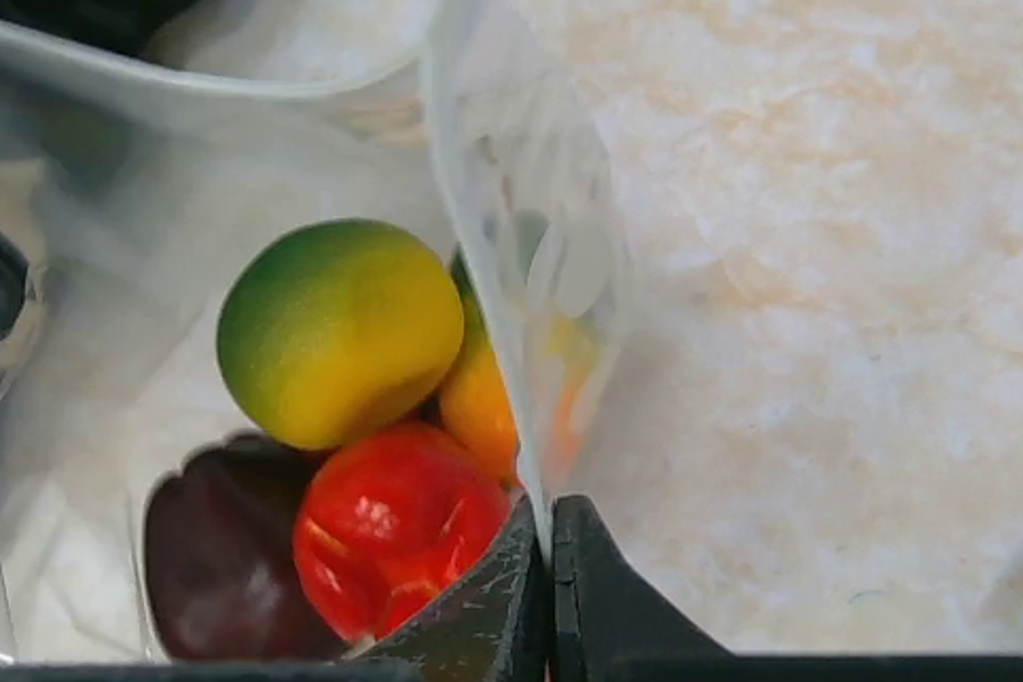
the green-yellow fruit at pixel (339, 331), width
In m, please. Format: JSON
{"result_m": 0.073}
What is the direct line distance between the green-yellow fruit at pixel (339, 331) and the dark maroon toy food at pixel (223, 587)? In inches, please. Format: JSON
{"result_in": 3.2}
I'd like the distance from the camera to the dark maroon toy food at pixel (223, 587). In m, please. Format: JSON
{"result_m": 0.237}
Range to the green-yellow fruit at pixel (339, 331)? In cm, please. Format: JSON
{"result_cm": 23.5}
